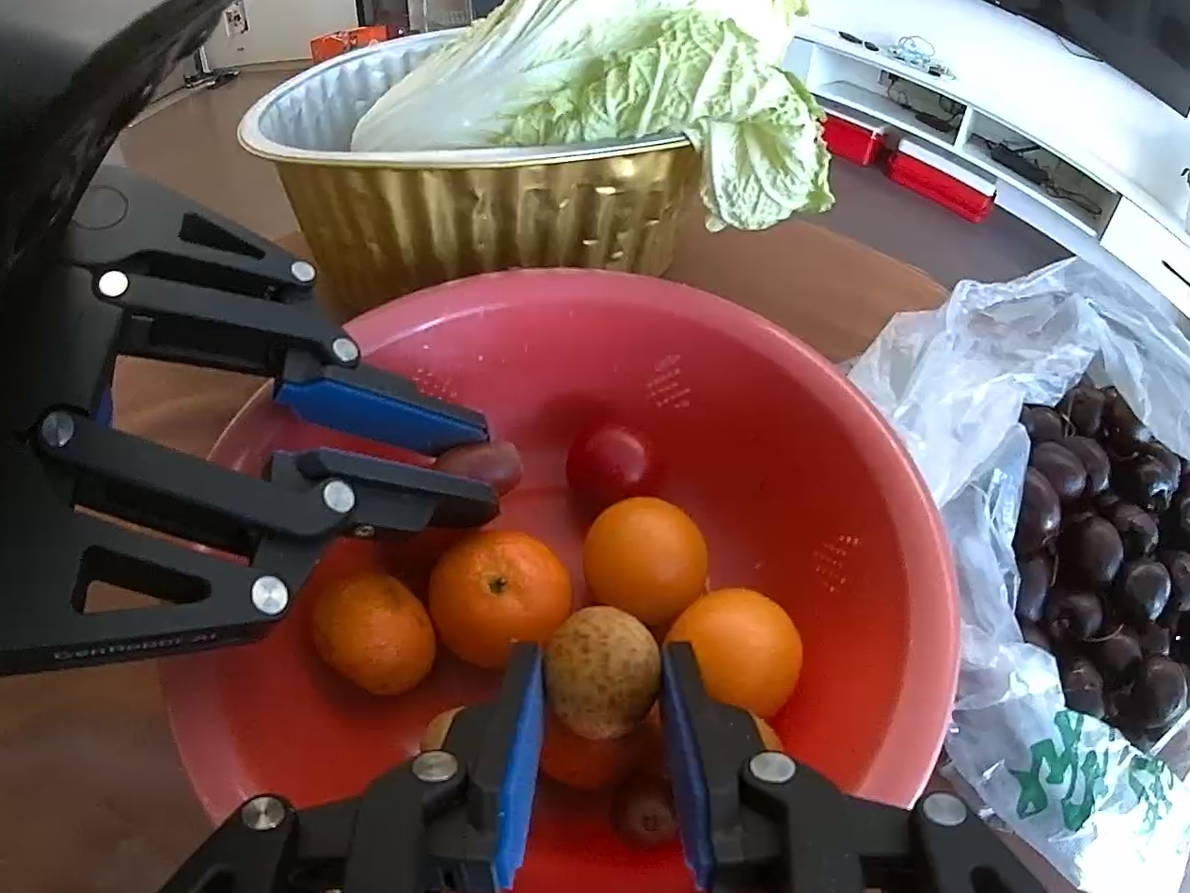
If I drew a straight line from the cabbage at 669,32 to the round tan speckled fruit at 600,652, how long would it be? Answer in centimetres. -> 18.2
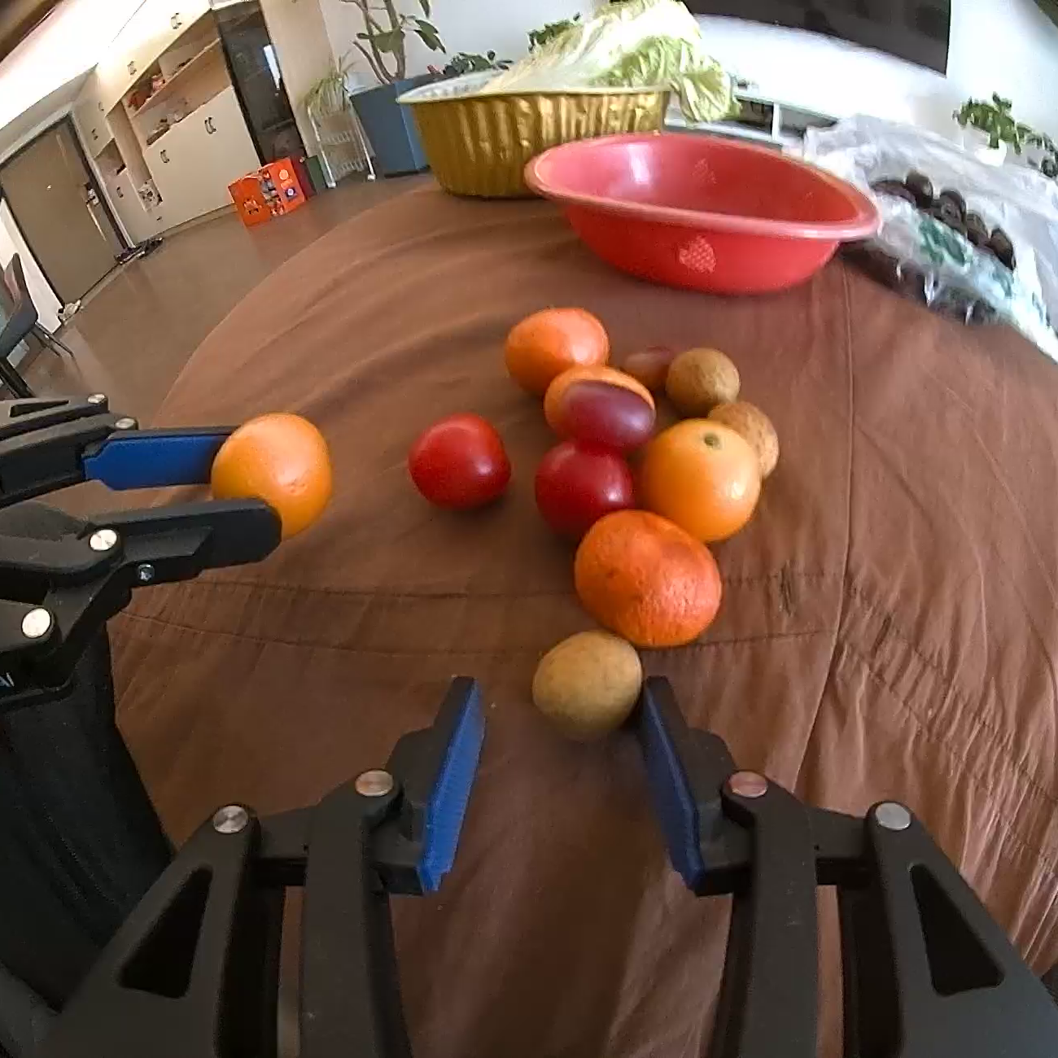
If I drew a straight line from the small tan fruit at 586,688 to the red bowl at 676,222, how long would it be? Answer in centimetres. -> 17.4
